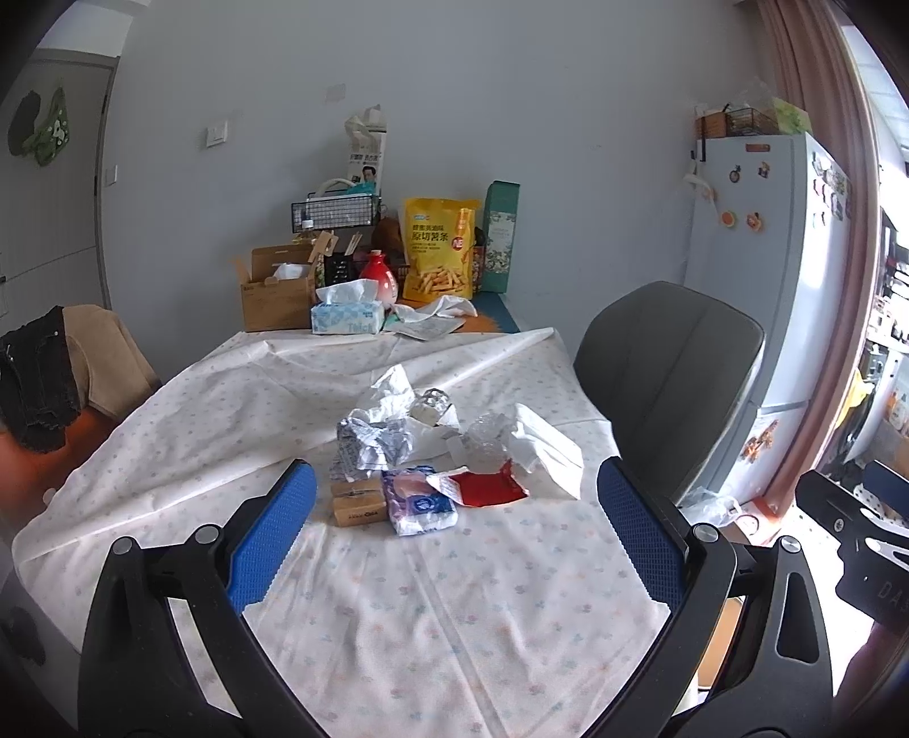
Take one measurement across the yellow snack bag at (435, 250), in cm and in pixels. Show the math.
Physical size ≈ 17.9 cm
Endpoints: (405, 249), (472, 252)
Apparent size = sqrt((472 - 405)^2 + (252 - 249)^2) = 67 px
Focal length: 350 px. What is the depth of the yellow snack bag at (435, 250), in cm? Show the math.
Depth = focal length * physical size / apparent size = 350 * 17.9 / 67 = 93.5 cm
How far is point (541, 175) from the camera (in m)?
1.016
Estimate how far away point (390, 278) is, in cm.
80.9
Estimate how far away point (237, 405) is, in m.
0.429
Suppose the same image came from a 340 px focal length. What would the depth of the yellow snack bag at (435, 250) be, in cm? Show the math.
Depth = focal length * physical size / apparent size = 340 * 17.9 / 67 = 90.8 cm
